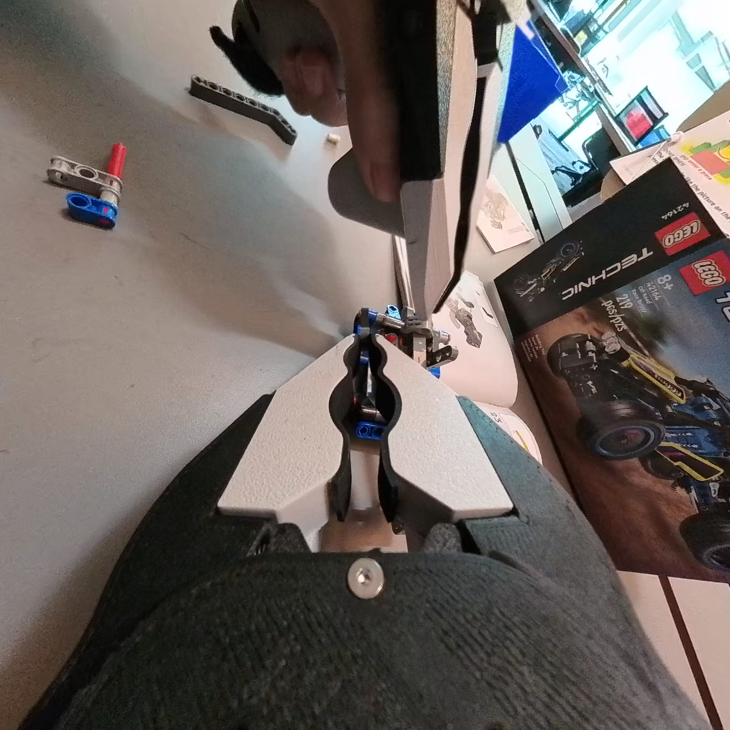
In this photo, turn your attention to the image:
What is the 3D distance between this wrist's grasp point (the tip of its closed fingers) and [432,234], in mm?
56

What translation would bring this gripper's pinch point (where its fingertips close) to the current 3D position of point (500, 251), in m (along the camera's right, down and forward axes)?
(0.156, -0.116, 0.201)

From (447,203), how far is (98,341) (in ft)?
0.464

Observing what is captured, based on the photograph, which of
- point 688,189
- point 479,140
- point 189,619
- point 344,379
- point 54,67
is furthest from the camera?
point 688,189

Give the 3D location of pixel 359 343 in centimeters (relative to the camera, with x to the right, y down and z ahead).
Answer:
(-0.3, -0.9, 13.0)

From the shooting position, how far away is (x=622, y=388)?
219 millimetres

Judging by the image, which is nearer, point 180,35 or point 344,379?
point 344,379

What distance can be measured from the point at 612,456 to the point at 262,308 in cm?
26.2

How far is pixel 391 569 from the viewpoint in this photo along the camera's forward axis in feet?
0.166

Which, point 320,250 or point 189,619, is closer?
point 189,619

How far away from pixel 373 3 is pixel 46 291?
145 millimetres

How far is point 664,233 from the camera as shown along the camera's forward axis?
0.202m

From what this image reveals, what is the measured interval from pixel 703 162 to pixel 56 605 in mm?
555

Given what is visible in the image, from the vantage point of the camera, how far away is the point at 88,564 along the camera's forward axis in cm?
9.4

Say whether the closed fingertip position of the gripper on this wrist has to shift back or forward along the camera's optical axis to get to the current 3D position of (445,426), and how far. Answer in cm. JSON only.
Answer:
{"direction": "back", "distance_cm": 6.9}

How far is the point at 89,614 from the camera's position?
91 mm

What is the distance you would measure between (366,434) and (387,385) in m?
0.061

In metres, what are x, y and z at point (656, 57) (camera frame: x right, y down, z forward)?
(3.598, -3.795, 3.781)

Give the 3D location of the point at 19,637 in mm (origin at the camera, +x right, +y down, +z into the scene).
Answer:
(-93, 74, 83)

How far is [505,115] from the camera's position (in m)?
0.478

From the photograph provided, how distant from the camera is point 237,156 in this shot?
191mm

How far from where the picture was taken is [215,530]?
6.0 centimetres

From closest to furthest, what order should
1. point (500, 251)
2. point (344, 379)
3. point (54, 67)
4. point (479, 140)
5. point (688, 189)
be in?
point (344, 379) → point (479, 140) → point (54, 67) → point (688, 189) → point (500, 251)

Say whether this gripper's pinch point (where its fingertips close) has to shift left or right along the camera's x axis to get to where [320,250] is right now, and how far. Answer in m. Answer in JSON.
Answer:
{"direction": "left", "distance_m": 0.029}

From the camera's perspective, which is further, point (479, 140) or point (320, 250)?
point (320, 250)

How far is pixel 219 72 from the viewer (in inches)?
8.28

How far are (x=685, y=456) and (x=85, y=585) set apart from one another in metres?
0.304
